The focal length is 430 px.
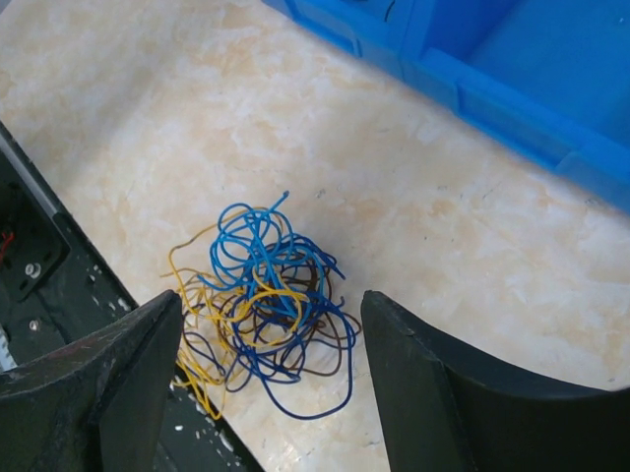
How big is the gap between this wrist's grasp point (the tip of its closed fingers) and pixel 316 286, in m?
0.139

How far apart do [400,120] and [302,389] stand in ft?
0.663

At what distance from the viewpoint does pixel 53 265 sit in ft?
1.206

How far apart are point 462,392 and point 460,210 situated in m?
0.229

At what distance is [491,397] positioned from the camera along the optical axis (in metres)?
0.062

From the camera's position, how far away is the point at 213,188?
0.348m

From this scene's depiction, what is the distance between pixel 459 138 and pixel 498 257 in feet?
0.281

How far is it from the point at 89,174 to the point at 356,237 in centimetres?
27.1

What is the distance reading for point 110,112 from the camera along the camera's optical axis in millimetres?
408

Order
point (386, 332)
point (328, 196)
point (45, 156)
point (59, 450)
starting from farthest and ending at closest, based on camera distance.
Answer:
point (45, 156)
point (328, 196)
point (386, 332)
point (59, 450)

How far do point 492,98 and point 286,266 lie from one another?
157mm

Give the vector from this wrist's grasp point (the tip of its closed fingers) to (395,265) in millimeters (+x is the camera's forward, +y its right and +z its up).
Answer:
(140, 68, 1)

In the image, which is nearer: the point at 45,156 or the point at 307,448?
the point at 307,448

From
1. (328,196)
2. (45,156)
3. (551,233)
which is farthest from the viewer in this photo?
(45,156)

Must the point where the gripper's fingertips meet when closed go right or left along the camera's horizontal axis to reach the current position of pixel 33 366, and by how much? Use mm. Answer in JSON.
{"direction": "left", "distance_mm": 40}

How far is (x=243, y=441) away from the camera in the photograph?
0.945 ft

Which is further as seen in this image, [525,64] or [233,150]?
[233,150]

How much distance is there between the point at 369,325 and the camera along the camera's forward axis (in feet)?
0.452

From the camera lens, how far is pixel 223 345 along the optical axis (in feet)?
1.006

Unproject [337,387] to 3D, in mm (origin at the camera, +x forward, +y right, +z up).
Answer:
(279, 14, -100)

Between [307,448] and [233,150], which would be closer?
[307,448]

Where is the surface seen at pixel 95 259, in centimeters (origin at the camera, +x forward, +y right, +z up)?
(36.9, -19.8, -2.1)

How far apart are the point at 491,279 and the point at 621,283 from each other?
67 mm

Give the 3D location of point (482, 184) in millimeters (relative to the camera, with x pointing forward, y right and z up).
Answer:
(286, 109, 34)

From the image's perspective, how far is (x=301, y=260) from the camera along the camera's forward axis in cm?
27.6

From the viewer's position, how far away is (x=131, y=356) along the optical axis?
9.4 cm

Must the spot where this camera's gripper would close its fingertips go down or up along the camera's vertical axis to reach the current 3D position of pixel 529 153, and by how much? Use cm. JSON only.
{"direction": "up", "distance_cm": 7.0}
